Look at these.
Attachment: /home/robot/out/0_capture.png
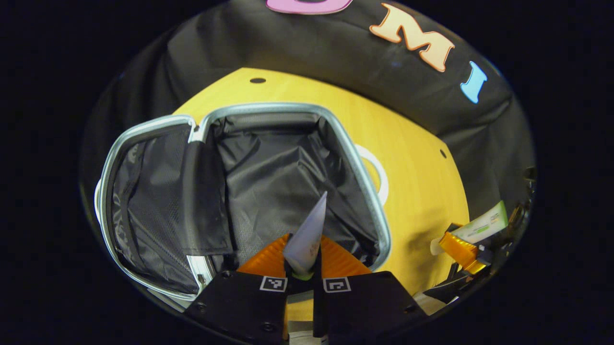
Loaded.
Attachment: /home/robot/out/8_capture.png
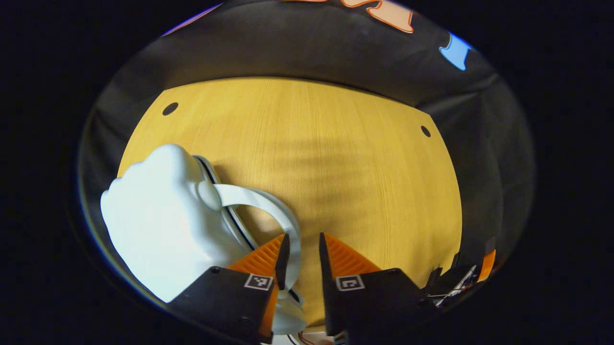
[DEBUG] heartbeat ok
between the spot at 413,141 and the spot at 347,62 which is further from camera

The spot at 413,141.

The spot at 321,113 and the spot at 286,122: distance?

9.5 cm.

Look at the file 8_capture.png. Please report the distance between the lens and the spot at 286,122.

32.2 cm.

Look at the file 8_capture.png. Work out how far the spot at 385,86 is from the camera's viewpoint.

36.8 cm.

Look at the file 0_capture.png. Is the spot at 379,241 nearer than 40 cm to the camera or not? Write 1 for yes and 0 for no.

1

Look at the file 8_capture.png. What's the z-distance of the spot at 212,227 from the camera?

12.8 cm.

